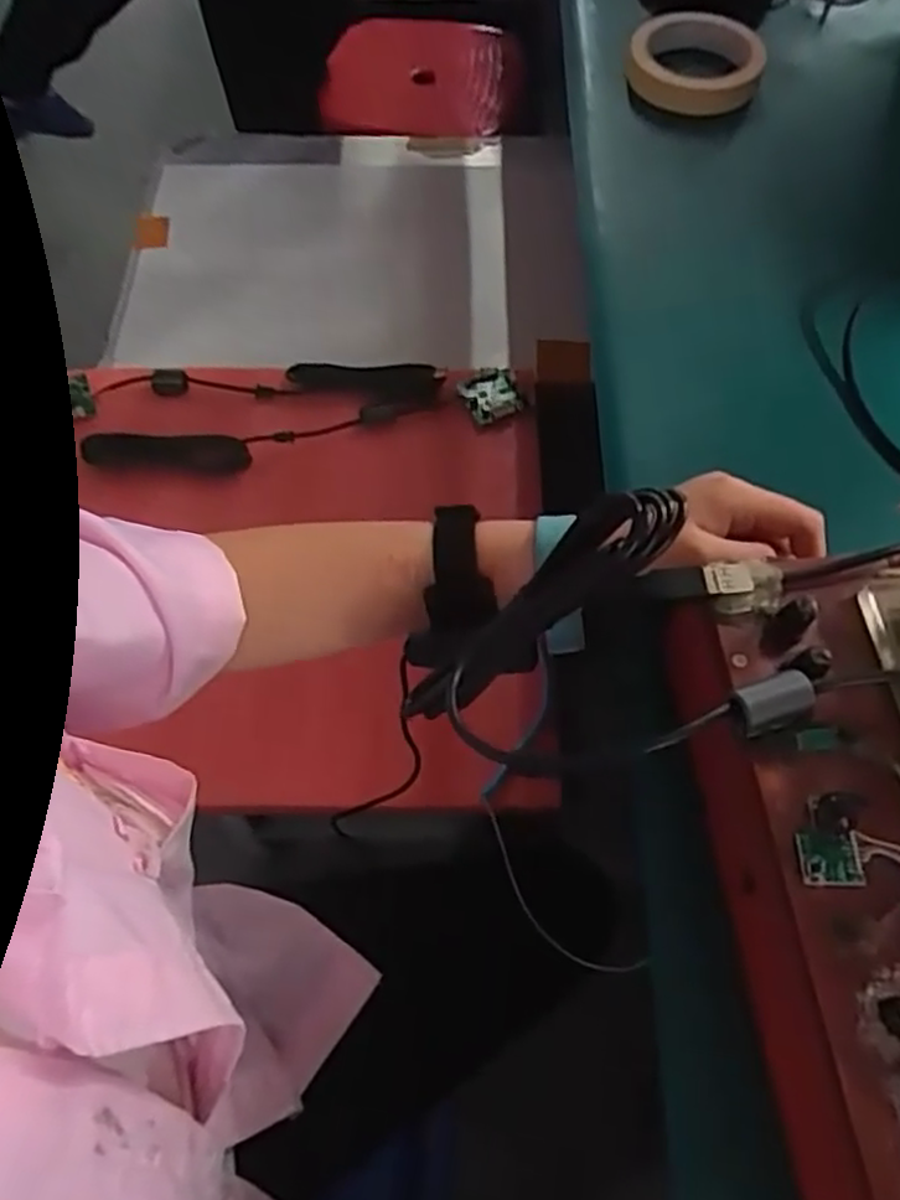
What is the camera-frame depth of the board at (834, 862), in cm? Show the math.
Edges: (796, 858), (861, 859)
Actual span across the view ≈ 2.3 cm
Span in pixels = √((861 - 796)² + (859 - 858)²) = 65 px
Focal length ≈ 860 px
Depth = focal length · actual span / span in pixels = 860 · 2.3 / 65 = 30.4 cm
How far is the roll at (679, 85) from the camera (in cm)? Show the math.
Edges: (625, 64), (765, 64)
Actual span across the view ≈ 10.8 cm
Span in pixels = 765 - 625 = 140 px
Depth = focal length · actual span / span in pixels = 860 · 10.8 / 140 = 66.3 cm
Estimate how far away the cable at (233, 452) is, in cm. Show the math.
Edges: (80, 450), (443, 374)
Actual span across the view ≈ 34.5 cm
Span in pixels = √((443 - 80)² + (450 - 374)²) = 371 px
Depth = focal length · actual span / span in pixels = 860 · 34.5 / 371 = 80.0 cm
